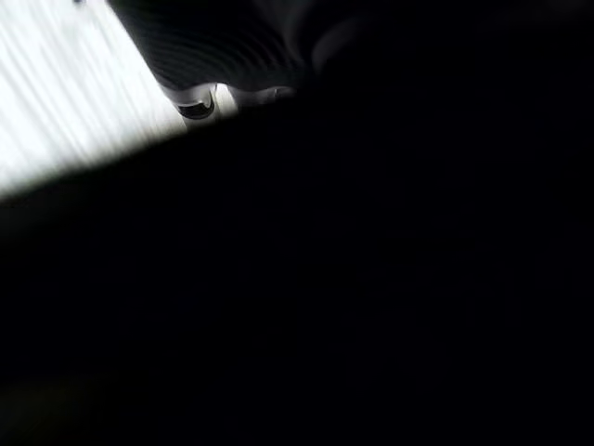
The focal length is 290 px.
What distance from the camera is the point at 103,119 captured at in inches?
36.94

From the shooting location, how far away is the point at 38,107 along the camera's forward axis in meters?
0.740

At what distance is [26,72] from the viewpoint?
2.370 ft

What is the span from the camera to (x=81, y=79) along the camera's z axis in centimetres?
88.0

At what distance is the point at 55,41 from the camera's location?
0.809 m

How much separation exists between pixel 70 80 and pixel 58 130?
17.7 centimetres

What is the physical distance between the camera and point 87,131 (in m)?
0.870

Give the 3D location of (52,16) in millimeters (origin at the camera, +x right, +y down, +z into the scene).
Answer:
(-716, -631, 811)

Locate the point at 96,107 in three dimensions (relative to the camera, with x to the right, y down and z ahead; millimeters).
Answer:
(-654, -411, 916)

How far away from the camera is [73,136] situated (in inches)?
32.36

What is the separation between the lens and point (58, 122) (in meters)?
0.785

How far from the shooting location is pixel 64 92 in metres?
0.815

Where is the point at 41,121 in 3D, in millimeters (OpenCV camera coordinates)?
(-675, -299, 743)
